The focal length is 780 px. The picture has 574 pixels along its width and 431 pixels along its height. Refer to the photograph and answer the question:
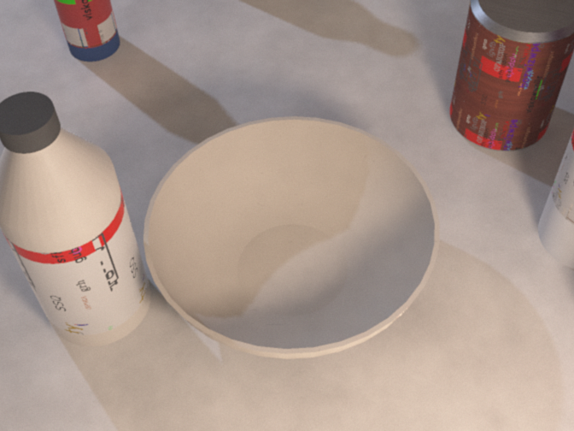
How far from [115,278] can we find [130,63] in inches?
10.42

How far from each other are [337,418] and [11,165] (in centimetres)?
23.2

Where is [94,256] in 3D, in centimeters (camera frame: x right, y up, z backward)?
(-10.6, -2.3, -42.6)

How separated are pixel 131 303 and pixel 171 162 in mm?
142

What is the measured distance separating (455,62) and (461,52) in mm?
93

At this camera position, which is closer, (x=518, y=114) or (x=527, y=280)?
(x=527, y=280)

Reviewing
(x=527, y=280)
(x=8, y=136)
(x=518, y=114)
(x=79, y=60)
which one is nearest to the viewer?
(x=8, y=136)

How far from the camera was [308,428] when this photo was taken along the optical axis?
0.456 m

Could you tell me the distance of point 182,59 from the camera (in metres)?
0.658

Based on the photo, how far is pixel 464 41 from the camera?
0.546m

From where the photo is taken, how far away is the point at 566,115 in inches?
23.85

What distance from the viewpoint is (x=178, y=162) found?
0.512 metres

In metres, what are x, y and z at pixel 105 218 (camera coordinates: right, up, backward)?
(-0.097, -0.002, -0.416)

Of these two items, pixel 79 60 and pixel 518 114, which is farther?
pixel 79 60

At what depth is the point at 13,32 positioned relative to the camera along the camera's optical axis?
686 mm

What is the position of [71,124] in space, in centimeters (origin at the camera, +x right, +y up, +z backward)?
(-17.1, 7.2, -61.4)

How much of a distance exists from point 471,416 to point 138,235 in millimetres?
251

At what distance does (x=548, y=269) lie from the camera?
1.704 ft

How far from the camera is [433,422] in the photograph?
0.456 metres

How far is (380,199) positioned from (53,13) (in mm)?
367

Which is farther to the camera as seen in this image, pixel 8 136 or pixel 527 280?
pixel 527 280

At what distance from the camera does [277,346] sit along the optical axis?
46.7 centimetres

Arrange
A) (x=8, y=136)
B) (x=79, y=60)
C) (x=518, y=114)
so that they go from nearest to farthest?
1. (x=8, y=136)
2. (x=518, y=114)
3. (x=79, y=60)
